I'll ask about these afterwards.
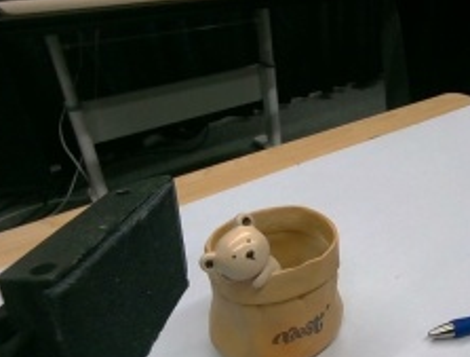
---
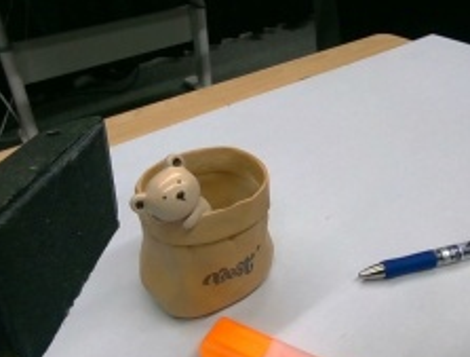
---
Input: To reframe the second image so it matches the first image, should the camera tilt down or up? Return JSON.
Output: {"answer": "up"}
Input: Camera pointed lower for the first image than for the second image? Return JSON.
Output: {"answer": "no"}
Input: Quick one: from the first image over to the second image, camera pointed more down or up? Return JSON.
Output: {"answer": "down"}
